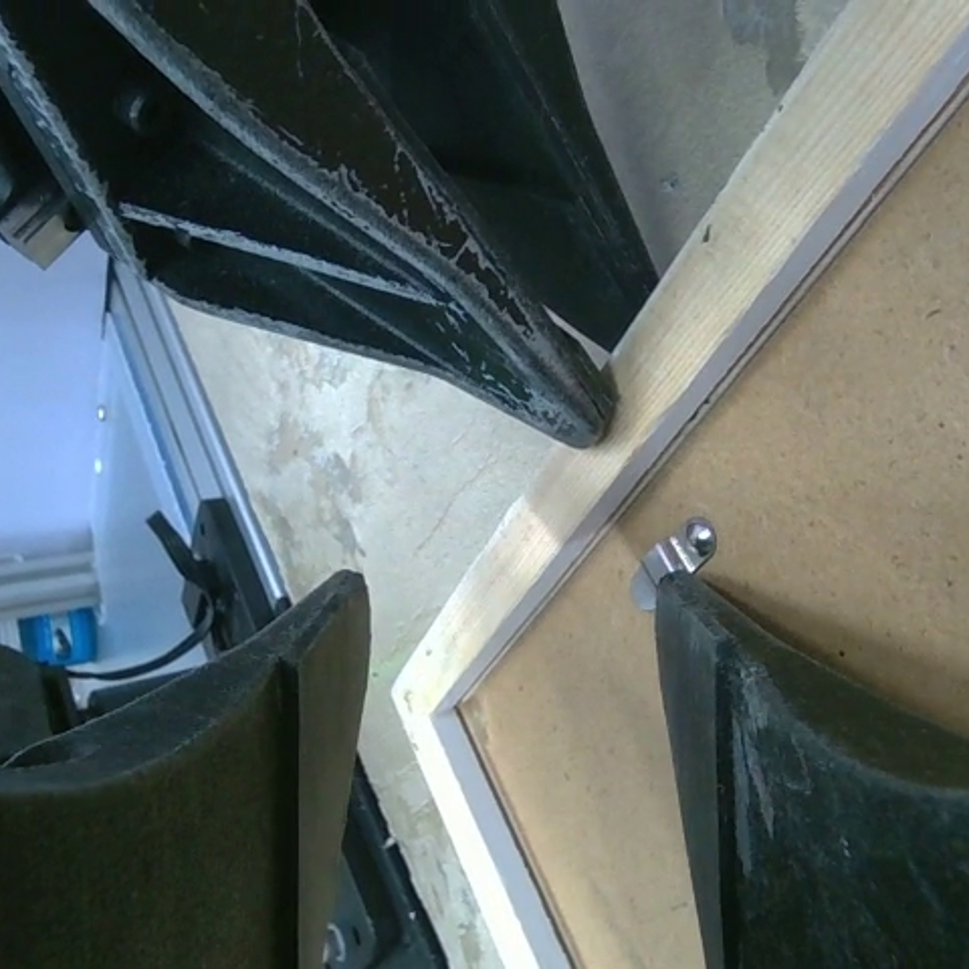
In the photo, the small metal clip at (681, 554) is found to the right of the gripper.
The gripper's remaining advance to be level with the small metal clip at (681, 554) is 0.2 in.
